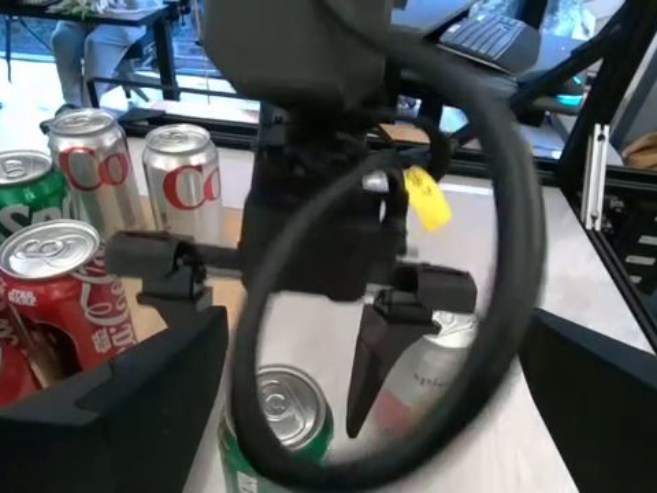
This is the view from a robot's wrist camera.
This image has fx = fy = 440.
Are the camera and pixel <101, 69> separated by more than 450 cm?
no
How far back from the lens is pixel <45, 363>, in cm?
26.9 cm
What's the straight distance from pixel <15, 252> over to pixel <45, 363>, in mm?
75 mm
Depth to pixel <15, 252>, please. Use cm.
24.3 cm
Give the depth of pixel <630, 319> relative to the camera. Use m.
0.486 m
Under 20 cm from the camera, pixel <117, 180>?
no
